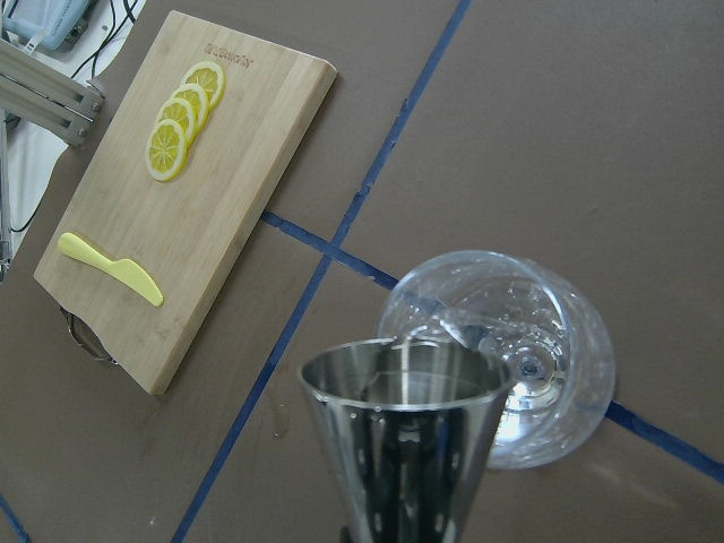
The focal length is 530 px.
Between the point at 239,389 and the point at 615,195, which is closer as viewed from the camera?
the point at 615,195

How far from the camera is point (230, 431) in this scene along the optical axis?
43.5 centimetres

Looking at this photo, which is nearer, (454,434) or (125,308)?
(454,434)

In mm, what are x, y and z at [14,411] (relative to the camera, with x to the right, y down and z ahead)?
(-380, 149, 572)

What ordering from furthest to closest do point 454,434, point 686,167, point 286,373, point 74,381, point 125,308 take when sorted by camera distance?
point 74,381 > point 125,308 > point 286,373 > point 686,167 > point 454,434

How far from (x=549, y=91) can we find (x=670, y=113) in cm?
8.0

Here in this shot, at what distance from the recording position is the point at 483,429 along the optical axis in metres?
0.161

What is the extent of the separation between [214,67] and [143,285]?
221 millimetres

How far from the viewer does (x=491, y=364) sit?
0.185 m

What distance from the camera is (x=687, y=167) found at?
322 mm

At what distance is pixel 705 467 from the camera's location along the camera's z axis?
11.26 inches

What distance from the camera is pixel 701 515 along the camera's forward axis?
0.925 ft

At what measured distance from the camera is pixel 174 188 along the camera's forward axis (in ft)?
1.655

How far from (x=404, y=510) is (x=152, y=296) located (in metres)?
0.388

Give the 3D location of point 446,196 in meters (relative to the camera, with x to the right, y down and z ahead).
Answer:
(0.062, -0.058, 0.392)

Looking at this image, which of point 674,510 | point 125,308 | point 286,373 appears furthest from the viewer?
point 125,308

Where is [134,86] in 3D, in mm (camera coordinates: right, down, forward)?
(-248, -204, 570)

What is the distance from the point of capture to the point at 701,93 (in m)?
0.327

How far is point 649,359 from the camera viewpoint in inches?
12.19

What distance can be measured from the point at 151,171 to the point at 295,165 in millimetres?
160

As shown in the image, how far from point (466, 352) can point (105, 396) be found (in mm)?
438

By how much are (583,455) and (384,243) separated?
198mm

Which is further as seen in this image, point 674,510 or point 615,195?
point 615,195
